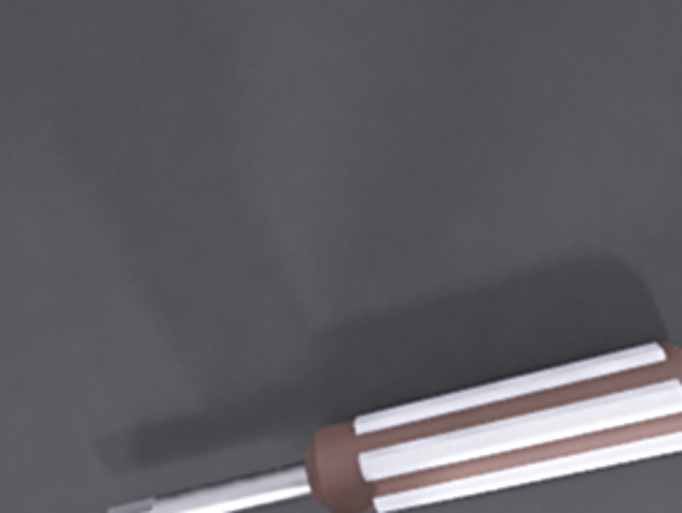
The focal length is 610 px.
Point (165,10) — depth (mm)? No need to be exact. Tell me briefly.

About 98 mm.

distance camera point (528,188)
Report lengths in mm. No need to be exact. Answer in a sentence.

Point (528,188) sits about 96 mm away.

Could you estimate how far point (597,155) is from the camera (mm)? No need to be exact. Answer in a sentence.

That's 94 mm.

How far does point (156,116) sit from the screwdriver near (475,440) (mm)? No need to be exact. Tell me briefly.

Around 71 mm.

